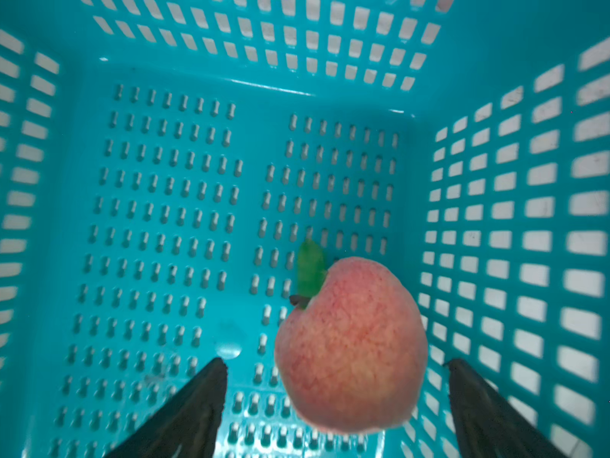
Is the peach near (350, 349) left or right of the gripper, and by how much?

0.5 cm to the right

Vertical offset of the peach near (350, 349) w.r.t. gripper axis, end-effector frame.

1.3 cm up

